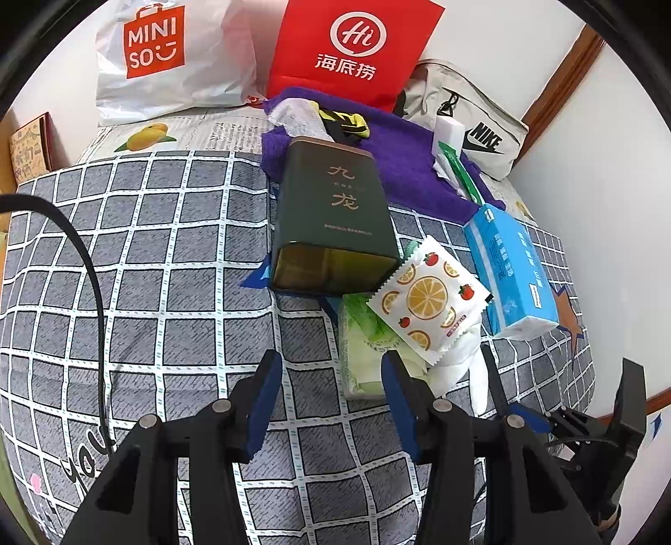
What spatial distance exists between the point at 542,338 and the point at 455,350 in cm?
21.5

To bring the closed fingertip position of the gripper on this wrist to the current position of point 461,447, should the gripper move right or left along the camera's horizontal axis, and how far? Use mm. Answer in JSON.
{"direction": "right", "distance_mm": 37}

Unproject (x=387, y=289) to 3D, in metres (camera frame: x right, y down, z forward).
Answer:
(0.039, -0.001, 0.174)

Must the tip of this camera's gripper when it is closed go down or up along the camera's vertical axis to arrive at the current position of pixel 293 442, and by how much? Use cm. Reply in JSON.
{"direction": "down", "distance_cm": 5.7}

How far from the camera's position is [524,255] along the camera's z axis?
0.232 meters

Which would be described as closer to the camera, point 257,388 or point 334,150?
point 257,388

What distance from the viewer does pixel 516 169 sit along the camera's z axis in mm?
608

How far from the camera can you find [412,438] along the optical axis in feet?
0.225

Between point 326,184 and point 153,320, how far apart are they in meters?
0.155

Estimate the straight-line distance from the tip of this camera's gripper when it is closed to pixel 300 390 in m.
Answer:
0.041

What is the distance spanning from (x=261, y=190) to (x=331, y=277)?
11.7cm

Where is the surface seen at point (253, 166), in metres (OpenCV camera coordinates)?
(-0.078, -0.126, 0.230)

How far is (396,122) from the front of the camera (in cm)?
36.5

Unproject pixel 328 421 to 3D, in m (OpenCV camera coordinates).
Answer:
(-0.002, 0.086, 0.155)

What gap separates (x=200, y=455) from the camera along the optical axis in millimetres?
53

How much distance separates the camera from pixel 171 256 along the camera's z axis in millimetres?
172

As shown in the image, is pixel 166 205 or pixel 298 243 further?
pixel 166 205

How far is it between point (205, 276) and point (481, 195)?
39.5 centimetres

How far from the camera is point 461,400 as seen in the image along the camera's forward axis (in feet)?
0.629

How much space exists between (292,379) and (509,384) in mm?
233

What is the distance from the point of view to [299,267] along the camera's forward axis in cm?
16.5

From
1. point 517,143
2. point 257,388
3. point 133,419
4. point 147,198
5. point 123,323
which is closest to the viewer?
point 257,388

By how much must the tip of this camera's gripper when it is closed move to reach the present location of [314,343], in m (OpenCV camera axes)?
(-0.012, 0.002, 0.048)

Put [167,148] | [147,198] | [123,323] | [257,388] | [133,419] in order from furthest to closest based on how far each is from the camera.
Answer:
[167,148] > [147,198] > [123,323] > [133,419] > [257,388]

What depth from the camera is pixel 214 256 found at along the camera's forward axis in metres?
0.183

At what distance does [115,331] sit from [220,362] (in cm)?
8.5

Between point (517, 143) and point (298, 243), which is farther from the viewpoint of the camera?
point (517, 143)
